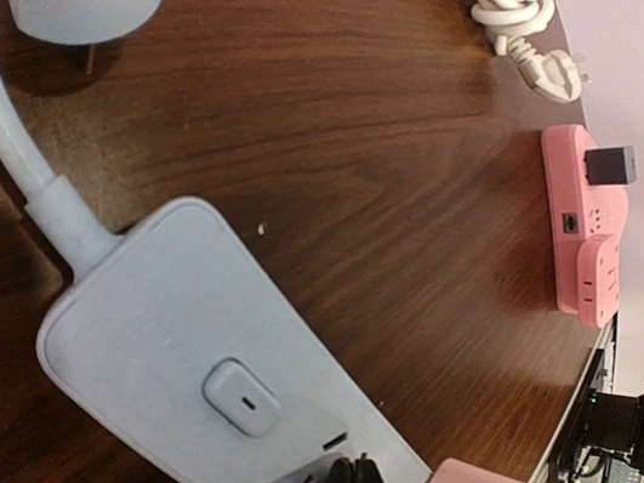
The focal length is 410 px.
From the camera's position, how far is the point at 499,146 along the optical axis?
0.722 ft

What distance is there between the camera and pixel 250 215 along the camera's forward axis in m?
0.113

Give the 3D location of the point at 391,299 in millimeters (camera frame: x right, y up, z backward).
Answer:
(26, -22, -151)

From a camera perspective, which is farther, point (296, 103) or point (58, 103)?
point (296, 103)

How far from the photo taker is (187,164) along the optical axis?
10.1 cm

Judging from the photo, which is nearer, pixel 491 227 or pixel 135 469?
pixel 135 469

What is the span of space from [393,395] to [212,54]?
0.448 ft

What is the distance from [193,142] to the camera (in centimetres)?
10.2

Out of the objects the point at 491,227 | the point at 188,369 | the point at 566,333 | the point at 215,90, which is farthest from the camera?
the point at 566,333

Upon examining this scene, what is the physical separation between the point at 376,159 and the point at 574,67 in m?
0.163

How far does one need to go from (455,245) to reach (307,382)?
0.119m

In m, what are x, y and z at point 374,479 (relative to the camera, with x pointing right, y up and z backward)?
(0.010, -0.050, -0.076)

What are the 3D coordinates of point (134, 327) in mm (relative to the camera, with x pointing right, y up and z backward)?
(-33, -15, -66)

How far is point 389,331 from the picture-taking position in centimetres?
15.1

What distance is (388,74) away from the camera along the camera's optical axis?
15.5cm

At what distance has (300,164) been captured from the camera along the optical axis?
12.5 cm

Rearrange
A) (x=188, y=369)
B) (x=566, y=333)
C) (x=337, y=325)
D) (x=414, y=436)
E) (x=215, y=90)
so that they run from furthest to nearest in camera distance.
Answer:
(x=566, y=333)
(x=414, y=436)
(x=337, y=325)
(x=215, y=90)
(x=188, y=369)

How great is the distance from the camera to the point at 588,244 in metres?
0.247

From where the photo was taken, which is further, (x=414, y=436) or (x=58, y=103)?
(x=414, y=436)

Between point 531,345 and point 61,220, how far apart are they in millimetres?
279

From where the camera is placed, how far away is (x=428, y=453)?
168mm

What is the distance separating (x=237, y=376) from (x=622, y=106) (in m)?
0.526

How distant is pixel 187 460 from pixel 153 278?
3.6 cm
